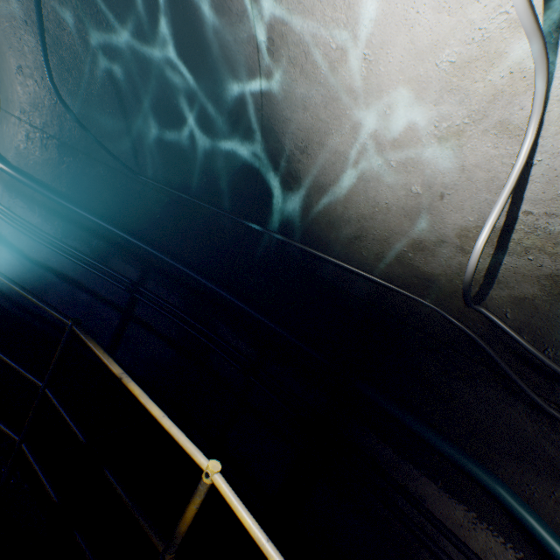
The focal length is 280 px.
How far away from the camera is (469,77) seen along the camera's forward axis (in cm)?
141

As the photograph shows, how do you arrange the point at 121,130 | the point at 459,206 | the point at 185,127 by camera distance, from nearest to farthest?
the point at 459,206, the point at 185,127, the point at 121,130

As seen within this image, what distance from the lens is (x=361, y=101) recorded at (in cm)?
180

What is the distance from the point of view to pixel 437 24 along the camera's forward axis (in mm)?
1346

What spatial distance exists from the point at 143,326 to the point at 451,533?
3.32 meters

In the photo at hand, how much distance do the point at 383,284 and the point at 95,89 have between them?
3.44m

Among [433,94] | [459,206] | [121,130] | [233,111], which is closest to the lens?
[433,94]

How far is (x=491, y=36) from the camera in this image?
126 centimetres

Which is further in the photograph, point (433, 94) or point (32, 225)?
point (32, 225)

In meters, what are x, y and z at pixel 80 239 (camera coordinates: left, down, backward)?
(2.44, -0.50, -3.41)

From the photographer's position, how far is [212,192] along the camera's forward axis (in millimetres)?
2918

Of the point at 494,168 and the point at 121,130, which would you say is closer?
the point at 494,168

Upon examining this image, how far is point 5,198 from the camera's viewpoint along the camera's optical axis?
358 cm

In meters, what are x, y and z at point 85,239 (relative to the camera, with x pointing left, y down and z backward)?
(2.37, -0.49, -3.40)

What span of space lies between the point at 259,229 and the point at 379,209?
1.07 meters

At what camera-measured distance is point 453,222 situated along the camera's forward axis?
5.95 feet

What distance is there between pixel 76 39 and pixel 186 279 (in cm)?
249

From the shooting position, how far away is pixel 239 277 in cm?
299

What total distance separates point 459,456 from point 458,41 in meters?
2.37

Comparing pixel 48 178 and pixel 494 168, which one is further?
pixel 48 178

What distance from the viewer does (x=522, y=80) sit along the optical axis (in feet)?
4.22

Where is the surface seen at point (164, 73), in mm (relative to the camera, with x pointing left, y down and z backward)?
(1031, -1847, -2510)

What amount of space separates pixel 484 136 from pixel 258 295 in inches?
83.5
